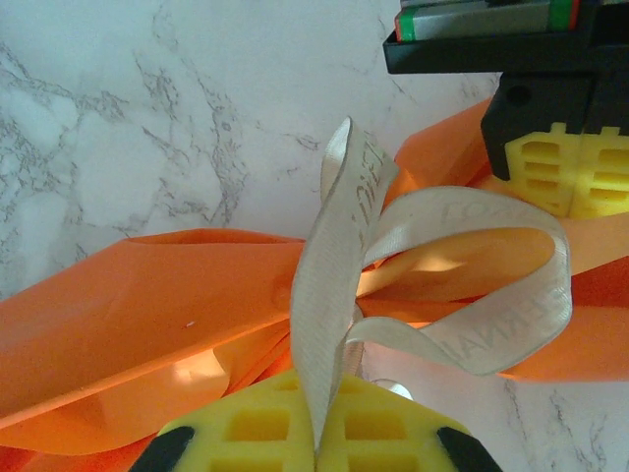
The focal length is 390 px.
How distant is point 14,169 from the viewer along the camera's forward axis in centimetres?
17.7

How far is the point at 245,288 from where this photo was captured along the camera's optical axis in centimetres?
11.8

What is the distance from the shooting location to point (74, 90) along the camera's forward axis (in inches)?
7.55

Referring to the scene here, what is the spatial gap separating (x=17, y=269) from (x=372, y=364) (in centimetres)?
16.8

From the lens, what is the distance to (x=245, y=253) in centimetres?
13.2

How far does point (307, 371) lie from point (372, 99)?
7.60 inches

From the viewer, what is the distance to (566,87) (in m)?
0.09

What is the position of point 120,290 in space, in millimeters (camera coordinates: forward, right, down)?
(113, -57, 15)

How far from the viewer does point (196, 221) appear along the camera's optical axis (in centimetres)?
18.9

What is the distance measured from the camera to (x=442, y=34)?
0.09 metres

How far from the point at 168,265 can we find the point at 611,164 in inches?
5.16

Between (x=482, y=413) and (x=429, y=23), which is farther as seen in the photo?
(x=482, y=413)

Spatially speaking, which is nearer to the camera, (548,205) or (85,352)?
(85,352)

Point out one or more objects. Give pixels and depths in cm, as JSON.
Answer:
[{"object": "cream ribbon", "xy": [462, 339], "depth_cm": 10.5}]

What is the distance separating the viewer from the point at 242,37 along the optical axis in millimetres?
220

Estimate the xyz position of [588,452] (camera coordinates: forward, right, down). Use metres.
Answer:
(0.205, 0.146, 0.114)

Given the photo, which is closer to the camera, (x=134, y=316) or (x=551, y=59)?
(x=551, y=59)

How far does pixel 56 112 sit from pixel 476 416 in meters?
0.26
